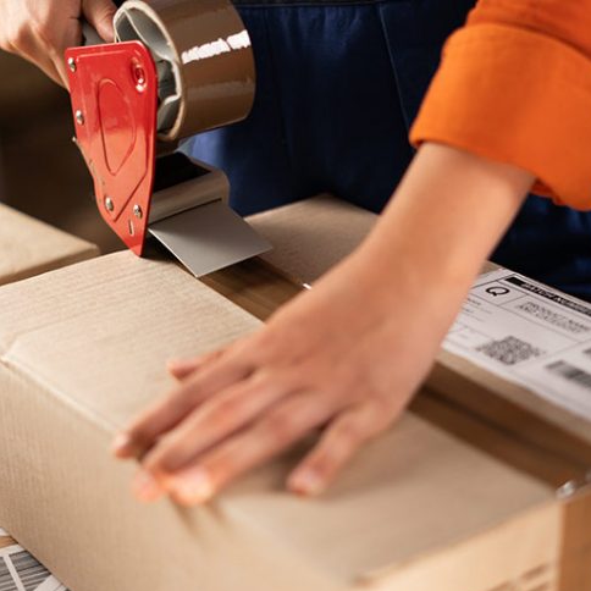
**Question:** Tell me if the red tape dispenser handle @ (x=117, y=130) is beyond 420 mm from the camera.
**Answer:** Yes.

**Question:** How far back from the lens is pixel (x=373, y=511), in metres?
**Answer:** It's 0.778 m away.

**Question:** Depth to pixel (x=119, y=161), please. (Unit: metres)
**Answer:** It's 1.030 m away.

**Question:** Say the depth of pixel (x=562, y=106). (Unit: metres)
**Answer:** 0.847 m.

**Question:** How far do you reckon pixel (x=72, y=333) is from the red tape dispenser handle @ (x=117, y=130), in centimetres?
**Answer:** Roughly 14.2 cm in a straight line.

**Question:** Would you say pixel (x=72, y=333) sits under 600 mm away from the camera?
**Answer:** No.

